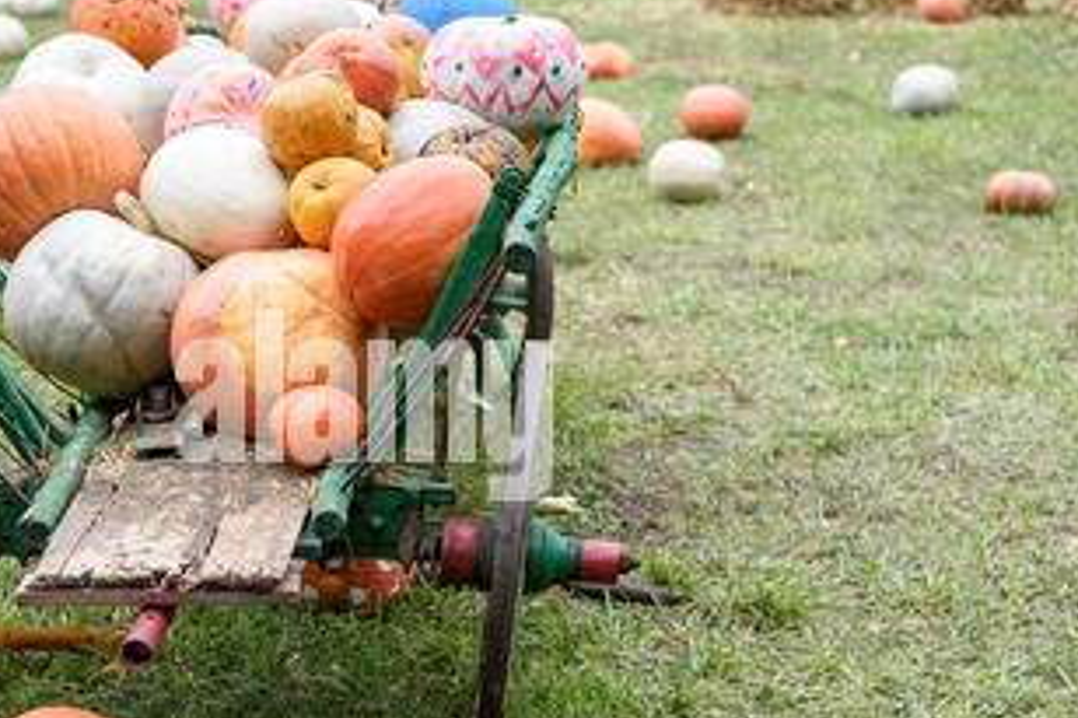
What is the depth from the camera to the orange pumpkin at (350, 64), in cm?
376.8
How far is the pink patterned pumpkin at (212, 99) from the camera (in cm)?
373.4
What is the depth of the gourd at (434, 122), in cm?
383.6
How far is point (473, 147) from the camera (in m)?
3.666
